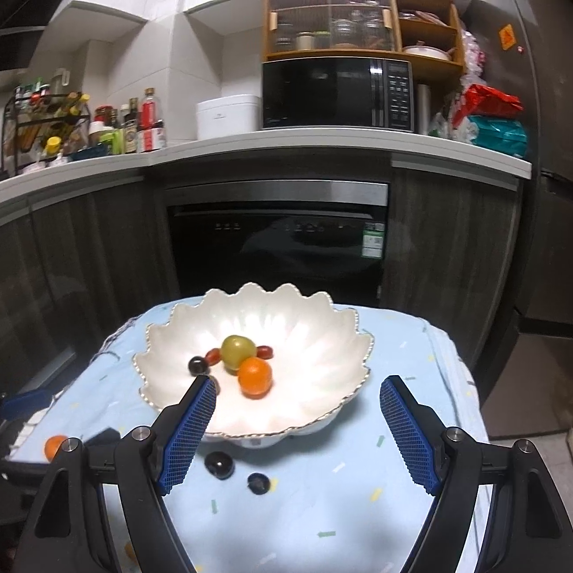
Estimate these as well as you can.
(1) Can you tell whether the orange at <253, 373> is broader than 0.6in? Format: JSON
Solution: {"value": true}
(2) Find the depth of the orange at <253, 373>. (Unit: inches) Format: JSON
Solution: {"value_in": 11.3}
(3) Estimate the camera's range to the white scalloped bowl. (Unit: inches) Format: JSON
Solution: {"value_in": 13.4}
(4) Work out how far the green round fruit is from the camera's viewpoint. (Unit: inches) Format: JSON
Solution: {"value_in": 12.5}
